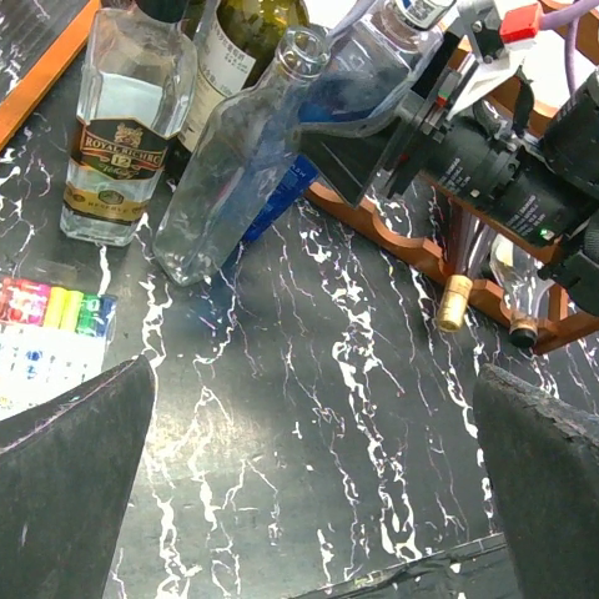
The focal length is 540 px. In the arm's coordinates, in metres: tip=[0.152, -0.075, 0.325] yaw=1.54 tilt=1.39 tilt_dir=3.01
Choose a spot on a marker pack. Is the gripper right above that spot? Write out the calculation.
Marker pack: pixel (39, 330)
Spot straight below the gripper: (111, 506)
Gap right in the picture ~ -0.077 m
Gap up in the picture ~ 0.122 m
Picture right, in the arm's axes = (cos(yaw), sin(yaw)) = (cos(1.54), sin(1.54)) = (0.031, 1.000)
Picture up, in the arm's axes = (-sin(yaw), cos(yaw)) = (-1.000, 0.031)
Move = gap right * picture right + gap up * picture up = -0.077 * (0.031, 1.000) + 0.122 * (-1.000, 0.031) = (-0.124, -0.073) m
New position = tip + move = (0.152, -0.075) + (-0.124, -0.073) = (0.028, -0.148) m
Distance to move = sqrt((-0.124)**2 + (-0.073)**2) = 0.144 m
Lined up (within 0.02 m)? 0.144 >= 0.02, so no
